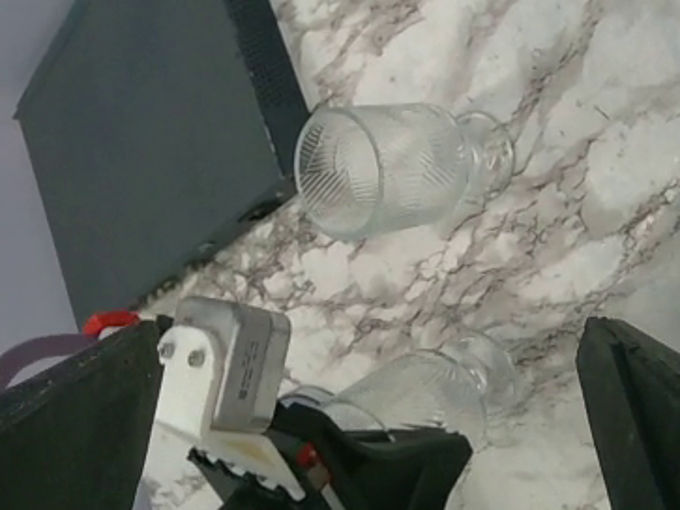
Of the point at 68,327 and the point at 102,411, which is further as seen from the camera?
the point at 68,327

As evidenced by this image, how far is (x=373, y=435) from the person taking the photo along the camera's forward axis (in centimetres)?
33.9

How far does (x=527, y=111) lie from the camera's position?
412 millimetres

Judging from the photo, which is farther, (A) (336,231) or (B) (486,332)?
(B) (486,332)

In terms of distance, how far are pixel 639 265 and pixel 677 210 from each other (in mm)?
36

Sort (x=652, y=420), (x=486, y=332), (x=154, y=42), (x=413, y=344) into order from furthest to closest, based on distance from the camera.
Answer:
1. (x=154, y=42)
2. (x=413, y=344)
3. (x=486, y=332)
4. (x=652, y=420)

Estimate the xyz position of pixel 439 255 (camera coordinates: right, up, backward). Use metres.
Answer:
(0.066, -0.001, -0.481)

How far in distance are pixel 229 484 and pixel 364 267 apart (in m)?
0.26

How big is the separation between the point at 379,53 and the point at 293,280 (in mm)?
204

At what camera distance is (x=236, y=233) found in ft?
2.09

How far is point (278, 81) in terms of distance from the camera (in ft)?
1.80

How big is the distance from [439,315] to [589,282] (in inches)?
4.65

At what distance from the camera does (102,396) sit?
12.2cm

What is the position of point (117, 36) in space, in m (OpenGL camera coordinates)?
(-0.201, 0.199, -0.680)

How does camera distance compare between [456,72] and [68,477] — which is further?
[456,72]

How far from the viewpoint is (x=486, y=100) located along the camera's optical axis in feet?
1.42

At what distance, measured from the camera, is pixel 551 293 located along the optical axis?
419 millimetres

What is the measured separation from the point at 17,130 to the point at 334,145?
2.500 feet

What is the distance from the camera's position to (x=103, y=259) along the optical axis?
2.551 ft

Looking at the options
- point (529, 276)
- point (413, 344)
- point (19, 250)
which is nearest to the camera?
point (529, 276)

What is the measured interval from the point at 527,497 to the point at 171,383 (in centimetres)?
29.2

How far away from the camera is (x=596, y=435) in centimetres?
13.6

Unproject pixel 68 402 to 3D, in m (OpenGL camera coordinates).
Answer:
(-0.039, -0.021, -0.111)
